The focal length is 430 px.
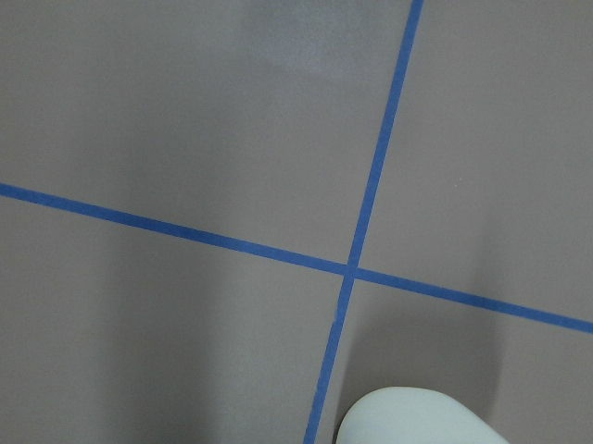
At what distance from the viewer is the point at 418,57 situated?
1.250 feet

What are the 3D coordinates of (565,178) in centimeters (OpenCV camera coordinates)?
(24.8, -3.9, 39.5)

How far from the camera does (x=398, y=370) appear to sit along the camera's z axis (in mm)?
387

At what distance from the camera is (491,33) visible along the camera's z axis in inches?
15.19

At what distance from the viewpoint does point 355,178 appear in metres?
0.379

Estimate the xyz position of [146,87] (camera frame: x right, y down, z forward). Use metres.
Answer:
(-0.128, -0.113, 0.364)

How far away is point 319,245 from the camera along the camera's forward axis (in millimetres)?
378

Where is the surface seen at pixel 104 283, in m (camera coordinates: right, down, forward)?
(-0.165, 0.054, 0.364)

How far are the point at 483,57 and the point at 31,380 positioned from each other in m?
0.484

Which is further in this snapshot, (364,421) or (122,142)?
(122,142)

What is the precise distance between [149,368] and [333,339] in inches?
6.34

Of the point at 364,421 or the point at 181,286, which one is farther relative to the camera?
the point at 181,286

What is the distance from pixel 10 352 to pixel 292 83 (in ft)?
1.088

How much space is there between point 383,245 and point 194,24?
252 mm

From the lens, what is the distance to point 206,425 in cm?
37.4

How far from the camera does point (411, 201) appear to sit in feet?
1.259

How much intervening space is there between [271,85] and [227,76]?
3.8 cm

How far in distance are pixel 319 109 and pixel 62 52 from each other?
221 mm

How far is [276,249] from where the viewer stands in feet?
1.231

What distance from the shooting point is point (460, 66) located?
15.13 inches
